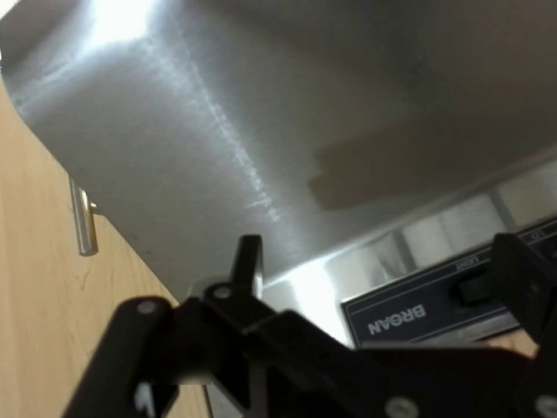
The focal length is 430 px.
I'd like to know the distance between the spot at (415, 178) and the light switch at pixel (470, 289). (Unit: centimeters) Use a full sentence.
Going straight from the spot at (415, 178) to the light switch at pixel (470, 289) covers 6 centimeters.
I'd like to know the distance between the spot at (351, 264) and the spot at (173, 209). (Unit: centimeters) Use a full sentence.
Going straight from the spot at (351, 264) to the spot at (173, 209) covers 10 centimeters.
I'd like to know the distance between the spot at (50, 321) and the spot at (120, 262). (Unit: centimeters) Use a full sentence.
Going straight from the spot at (50, 321) to the spot at (120, 262) covers 8 centimeters.
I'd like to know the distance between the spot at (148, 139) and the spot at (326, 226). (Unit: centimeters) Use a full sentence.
Going straight from the spot at (148, 139) to the spot at (326, 226) covers 10 centimeters.
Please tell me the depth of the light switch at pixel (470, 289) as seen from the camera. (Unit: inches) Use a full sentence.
In this image, the depth of the light switch at pixel (470, 289) is roughly 8 inches.
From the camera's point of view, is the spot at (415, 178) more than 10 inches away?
no
